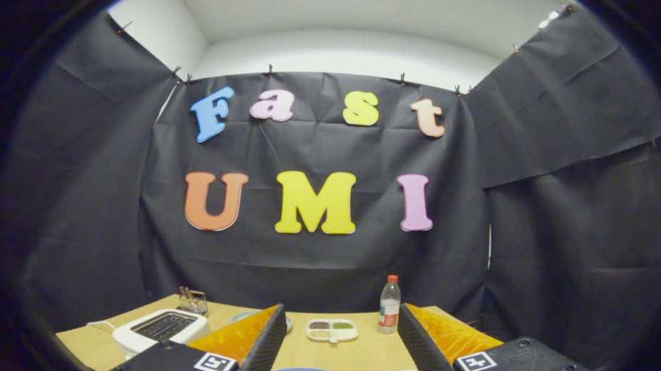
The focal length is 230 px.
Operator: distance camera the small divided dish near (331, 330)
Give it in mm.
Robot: 585mm.
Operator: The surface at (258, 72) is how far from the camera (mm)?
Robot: 1213mm.
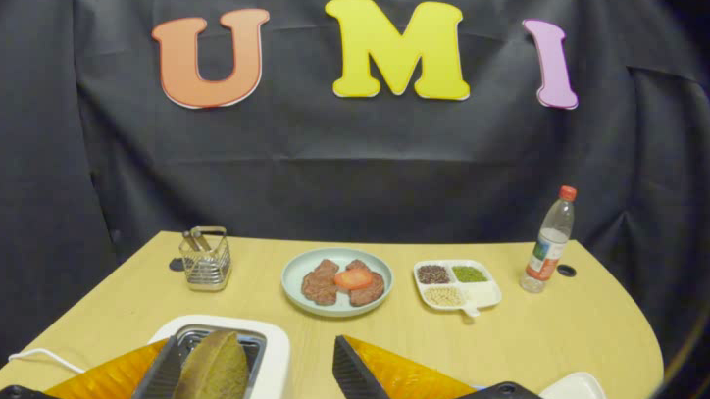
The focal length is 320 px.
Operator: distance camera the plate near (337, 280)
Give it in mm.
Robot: 556mm.
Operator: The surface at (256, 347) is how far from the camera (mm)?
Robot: 228mm.
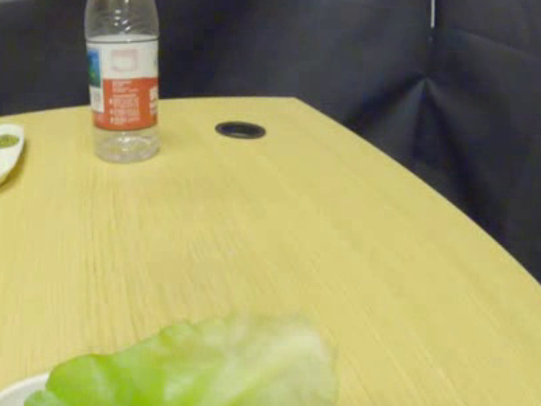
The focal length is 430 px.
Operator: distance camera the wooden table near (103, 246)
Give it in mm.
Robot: 266mm.
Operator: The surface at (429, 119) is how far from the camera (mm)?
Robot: 814mm.
